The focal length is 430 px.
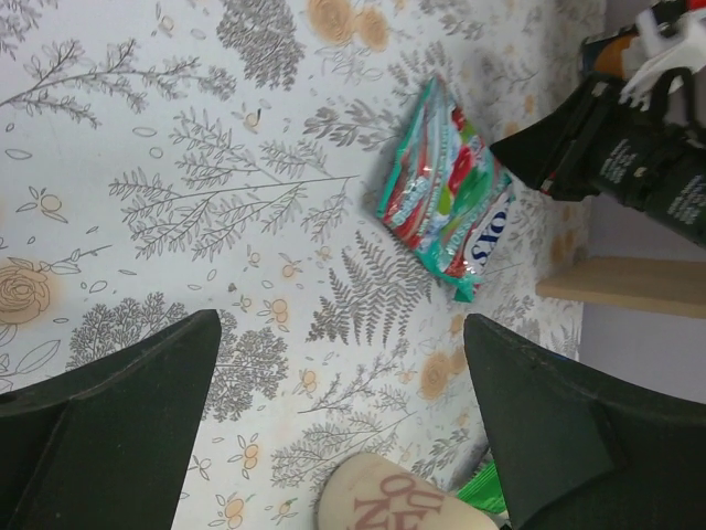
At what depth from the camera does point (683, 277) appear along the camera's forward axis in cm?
50.7

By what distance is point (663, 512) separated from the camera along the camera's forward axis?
6.0cm

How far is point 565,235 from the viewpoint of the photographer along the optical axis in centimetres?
58.4

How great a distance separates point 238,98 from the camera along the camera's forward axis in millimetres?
252

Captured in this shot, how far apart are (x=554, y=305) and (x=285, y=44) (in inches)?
19.09

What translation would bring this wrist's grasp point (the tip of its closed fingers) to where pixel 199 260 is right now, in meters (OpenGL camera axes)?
(-0.081, 0.023, -0.097)

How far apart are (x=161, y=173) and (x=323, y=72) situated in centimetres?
13.3

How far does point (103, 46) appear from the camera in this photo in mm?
204

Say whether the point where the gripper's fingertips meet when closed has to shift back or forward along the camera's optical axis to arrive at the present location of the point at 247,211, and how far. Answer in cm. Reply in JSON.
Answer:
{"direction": "forward", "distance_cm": 11.4}

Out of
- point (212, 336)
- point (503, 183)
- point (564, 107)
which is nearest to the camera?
point (212, 336)

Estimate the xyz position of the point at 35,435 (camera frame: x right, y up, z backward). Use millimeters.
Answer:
(-45, -24, -62)

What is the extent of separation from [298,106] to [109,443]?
0.243 m

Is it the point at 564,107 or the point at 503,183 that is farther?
the point at 503,183

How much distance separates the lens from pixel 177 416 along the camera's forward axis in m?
0.113

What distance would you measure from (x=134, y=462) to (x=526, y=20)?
21.33 inches

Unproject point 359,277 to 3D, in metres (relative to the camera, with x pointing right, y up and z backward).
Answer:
(0.011, -0.007, -0.332)

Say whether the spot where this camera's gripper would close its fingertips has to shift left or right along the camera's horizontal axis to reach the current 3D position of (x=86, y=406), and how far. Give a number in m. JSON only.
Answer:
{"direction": "left", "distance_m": 0.043}

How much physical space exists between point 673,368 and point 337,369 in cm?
56.2

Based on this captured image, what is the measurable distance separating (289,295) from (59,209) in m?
0.140

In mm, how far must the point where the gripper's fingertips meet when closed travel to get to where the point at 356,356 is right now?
195

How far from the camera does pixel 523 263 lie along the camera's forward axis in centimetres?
50.9

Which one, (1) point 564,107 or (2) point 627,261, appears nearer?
(1) point 564,107

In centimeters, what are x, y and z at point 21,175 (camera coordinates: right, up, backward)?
(-14.2, 4.1, -18.8)

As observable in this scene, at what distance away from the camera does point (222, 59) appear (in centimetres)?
24.3

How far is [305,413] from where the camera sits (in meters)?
0.308

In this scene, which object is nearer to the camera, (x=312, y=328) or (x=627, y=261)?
(x=312, y=328)

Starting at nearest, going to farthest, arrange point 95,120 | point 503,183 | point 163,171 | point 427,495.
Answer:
point 95,120, point 163,171, point 427,495, point 503,183
